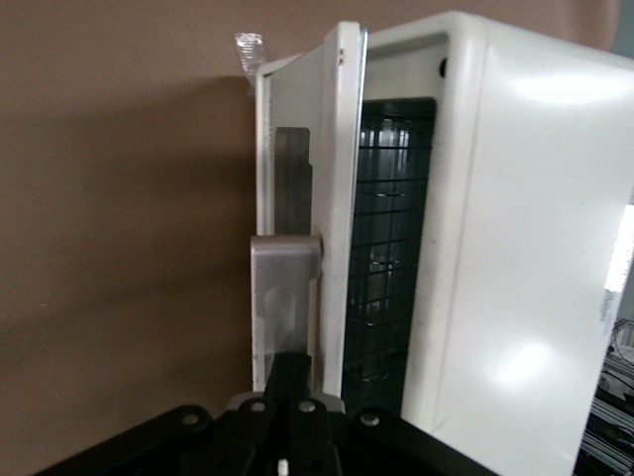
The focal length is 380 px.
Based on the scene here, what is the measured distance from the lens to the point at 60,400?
27.9 centimetres

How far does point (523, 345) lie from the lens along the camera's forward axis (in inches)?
8.01

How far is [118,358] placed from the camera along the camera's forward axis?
295 mm

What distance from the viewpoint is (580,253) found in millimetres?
214

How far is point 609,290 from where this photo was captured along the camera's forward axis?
0.252 m

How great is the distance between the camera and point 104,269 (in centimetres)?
27.4

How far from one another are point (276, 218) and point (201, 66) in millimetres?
126

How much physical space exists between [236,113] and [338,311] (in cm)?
21.7

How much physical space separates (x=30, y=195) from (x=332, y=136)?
0.219 m

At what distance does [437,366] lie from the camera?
16.5 centimetres

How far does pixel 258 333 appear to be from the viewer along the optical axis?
14.6 cm

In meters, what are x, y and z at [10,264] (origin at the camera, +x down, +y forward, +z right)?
(0.016, 0.243, -0.200)

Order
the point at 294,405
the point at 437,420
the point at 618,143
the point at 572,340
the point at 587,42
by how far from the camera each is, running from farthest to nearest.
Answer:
the point at 587,42 → the point at 572,340 → the point at 618,143 → the point at 437,420 → the point at 294,405

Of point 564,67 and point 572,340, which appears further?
point 572,340

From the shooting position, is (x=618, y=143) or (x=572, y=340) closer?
(x=618, y=143)

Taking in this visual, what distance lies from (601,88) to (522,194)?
0.071m

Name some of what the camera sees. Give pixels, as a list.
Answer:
- wire rack [392,247]
- oven door [297,159]

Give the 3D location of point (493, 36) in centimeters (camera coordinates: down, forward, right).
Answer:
(-7.2, 13.4, 6.1)
